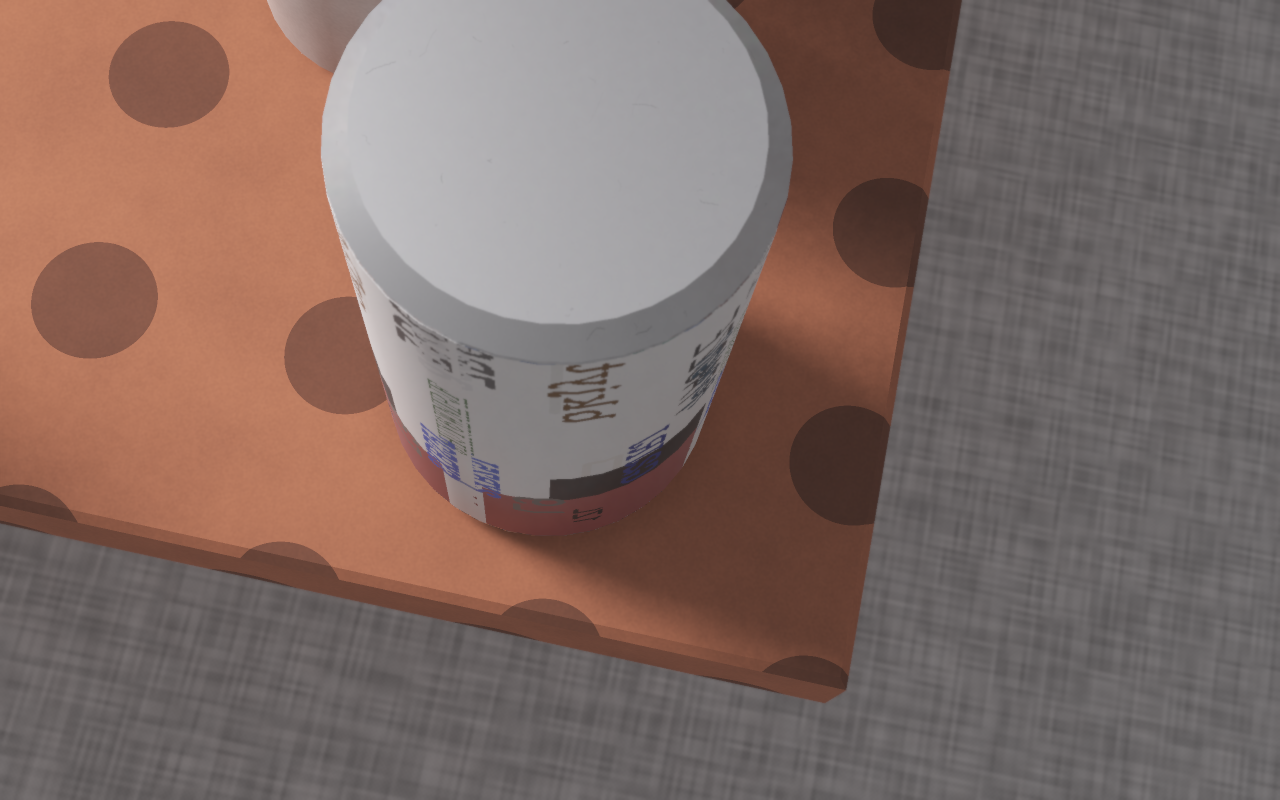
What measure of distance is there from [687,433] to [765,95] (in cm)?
8.4

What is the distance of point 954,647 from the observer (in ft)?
3.658

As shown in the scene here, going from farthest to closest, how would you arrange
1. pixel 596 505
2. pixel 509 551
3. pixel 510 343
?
pixel 509 551
pixel 596 505
pixel 510 343

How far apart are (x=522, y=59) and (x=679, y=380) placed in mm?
53

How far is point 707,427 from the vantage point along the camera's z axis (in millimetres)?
338

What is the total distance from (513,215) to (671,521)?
0.417 feet

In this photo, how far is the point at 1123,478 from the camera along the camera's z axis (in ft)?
3.800

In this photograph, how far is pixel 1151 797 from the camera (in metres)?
1.095

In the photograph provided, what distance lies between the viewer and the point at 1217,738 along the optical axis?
1.109 meters

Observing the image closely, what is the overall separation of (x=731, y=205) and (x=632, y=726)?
35.43 inches

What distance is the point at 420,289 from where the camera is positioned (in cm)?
21.5

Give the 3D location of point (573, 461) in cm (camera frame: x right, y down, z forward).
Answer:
(-1.1, 1.0, 26.8)

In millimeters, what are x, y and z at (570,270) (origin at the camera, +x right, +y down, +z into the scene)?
(-9, -17, 216)

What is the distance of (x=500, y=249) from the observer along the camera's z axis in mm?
216

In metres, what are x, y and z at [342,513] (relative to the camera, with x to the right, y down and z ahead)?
(-0.061, 0.023, 0.328)

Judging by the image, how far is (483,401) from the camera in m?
0.239

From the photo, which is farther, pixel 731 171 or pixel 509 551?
pixel 509 551

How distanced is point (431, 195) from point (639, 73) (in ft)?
0.112

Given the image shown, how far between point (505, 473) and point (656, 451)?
0.027 meters

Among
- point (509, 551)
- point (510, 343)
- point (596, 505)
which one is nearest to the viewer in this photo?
point (510, 343)

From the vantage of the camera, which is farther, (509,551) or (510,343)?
(509,551)

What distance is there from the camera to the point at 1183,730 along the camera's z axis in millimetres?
1109
